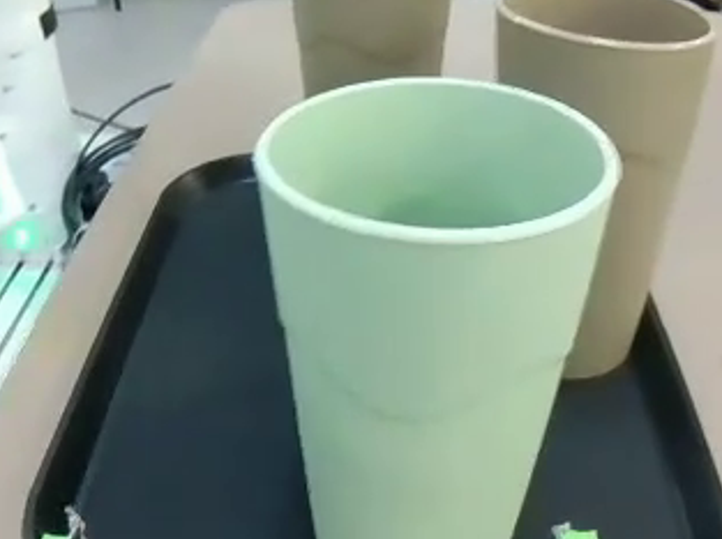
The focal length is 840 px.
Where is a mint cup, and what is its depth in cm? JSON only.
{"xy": [437, 342], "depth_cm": 18.0}
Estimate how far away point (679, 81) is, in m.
0.263
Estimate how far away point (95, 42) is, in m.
3.444
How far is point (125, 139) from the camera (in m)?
0.832
